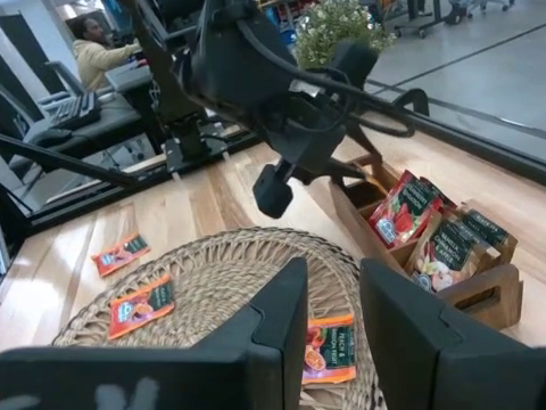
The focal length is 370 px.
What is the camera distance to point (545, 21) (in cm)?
346.8

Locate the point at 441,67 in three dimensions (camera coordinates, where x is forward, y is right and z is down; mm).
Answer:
(3325, 1570, -1275)

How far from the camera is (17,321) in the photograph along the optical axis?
495 millimetres

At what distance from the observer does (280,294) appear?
0.262ft

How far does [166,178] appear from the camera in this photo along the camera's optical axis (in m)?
0.75

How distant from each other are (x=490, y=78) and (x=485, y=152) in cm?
290.0

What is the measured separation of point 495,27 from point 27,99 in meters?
4.56

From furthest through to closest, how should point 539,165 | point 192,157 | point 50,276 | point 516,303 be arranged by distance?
point 192,157
point 50,276
point 539,165
point 516,303

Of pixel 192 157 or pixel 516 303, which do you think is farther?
pixel 192 157

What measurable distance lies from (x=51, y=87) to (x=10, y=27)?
1.814ft

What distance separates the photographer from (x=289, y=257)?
1.409ft

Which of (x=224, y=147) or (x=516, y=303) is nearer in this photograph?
(x=516, y=303)

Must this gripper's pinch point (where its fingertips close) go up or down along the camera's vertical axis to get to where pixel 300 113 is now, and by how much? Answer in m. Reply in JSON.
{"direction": "up", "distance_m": 0.095}

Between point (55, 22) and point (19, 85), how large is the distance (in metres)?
1.01

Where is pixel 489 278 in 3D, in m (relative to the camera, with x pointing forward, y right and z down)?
(0.256, 0.157, 0.053)

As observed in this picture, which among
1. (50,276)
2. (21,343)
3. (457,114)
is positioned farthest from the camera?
(457,114)

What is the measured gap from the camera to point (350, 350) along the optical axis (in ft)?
0.98

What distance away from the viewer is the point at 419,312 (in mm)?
69

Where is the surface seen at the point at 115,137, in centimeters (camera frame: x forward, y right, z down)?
(103.7, -42.8, -18.5)

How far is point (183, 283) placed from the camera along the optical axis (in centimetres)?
45.2

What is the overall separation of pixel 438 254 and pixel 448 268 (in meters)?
0.02

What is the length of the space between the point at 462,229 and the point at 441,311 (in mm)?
249

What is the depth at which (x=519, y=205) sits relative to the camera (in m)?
0.39

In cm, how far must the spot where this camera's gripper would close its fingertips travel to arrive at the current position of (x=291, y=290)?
2.9

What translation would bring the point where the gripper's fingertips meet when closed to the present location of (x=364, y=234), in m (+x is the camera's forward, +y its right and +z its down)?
(0.273, 0.078, 0.011)

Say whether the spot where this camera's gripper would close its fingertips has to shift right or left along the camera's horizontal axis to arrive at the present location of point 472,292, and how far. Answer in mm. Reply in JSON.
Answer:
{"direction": "right", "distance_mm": 127}

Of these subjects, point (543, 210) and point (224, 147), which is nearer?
point (543, 210)
